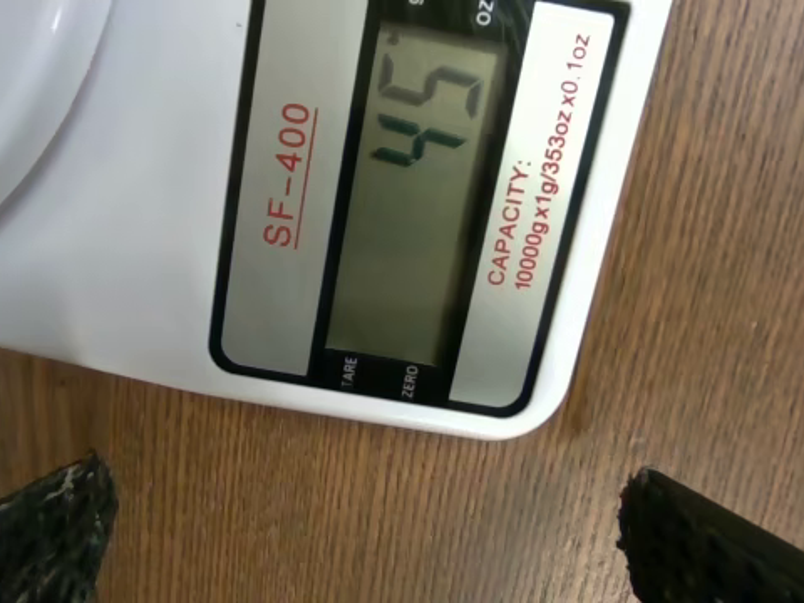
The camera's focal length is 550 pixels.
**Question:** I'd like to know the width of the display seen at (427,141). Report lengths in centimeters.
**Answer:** 2.0 centimeters

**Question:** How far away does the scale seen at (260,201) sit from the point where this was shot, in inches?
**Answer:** 3.4 inches

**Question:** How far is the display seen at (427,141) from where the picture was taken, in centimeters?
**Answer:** 8.6 centimeters

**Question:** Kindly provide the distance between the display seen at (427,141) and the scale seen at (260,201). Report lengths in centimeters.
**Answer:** 2.8 centimeters

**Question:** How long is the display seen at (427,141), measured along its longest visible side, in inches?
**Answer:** 2.0 inches

